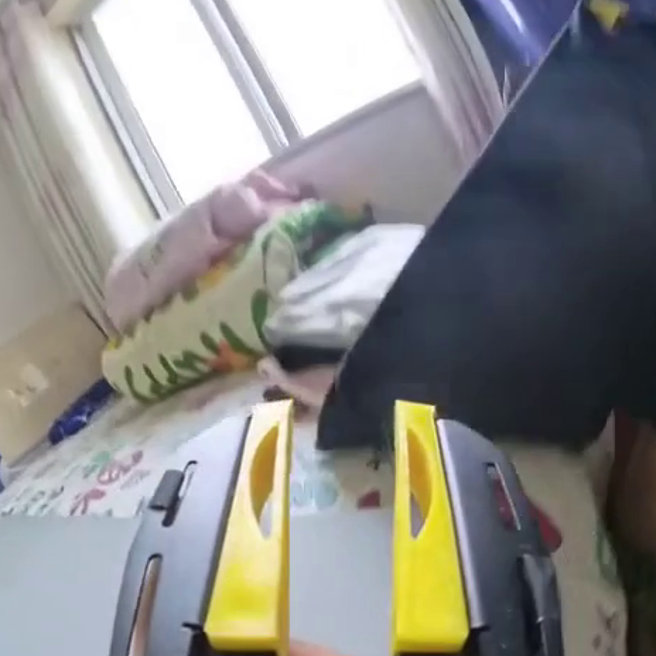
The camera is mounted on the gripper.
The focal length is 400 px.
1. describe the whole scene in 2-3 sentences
A gripper with two yellow fingers on dark mounts points at a bed covered in a patterned sheet. Bundled pink, green-and-cream and white bedding or fabric is piled near a bright window with light curtains. A large dark sheet-like item fills much of the right side, and a flat grey surface is at the lower left.
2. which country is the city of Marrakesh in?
Morocco
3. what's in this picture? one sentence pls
A tilted, slightly blurry view of a bed with a patterned sheet and piled bedding by a bright window, with a gripper's yellow jaws in the foreground.
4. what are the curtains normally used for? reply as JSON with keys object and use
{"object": "curtains", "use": "covering a window to block light and give privacy"}
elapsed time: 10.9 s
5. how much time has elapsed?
10.9 s
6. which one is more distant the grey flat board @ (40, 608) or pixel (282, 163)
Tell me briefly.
Pixel (282, 163) is the more distant one.
